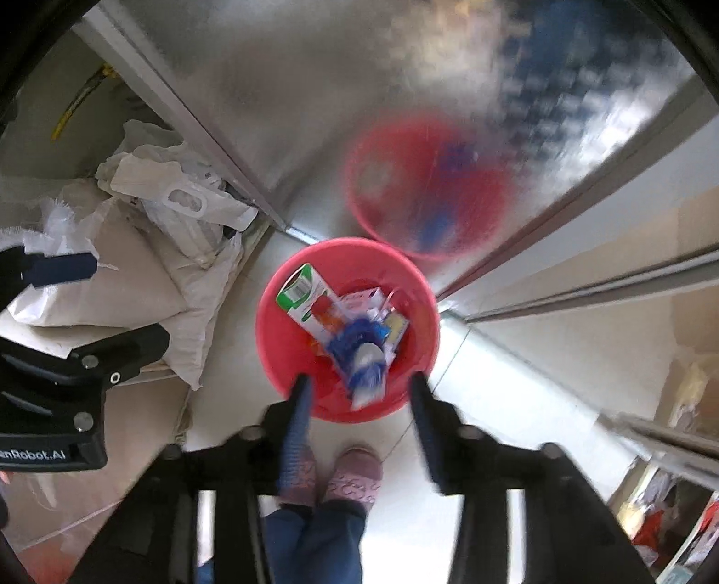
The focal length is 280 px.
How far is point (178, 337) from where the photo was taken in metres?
0.372

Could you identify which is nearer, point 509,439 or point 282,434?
point 282,434

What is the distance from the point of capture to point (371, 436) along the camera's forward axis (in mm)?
526

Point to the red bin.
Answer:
(276,344)

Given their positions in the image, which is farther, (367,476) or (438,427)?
(367,476)

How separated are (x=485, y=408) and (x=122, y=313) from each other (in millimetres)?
678

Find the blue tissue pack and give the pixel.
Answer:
[362, 357]

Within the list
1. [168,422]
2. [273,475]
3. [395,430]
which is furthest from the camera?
[395,430]

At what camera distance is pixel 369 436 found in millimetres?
527

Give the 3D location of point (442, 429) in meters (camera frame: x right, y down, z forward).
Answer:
(0.025, 0.042, 0.075)

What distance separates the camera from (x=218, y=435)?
0.500m

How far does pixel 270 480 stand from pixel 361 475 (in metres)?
0.498

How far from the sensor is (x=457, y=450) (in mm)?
66

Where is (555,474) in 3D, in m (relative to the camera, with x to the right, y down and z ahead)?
(0.052, 0.047, 0.048)

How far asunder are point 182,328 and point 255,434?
1.283ft

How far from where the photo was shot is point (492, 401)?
53.8 cm

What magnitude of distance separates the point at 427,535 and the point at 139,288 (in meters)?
0.783

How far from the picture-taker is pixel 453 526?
1.580 ft

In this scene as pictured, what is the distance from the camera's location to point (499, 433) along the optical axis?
0.527 metres
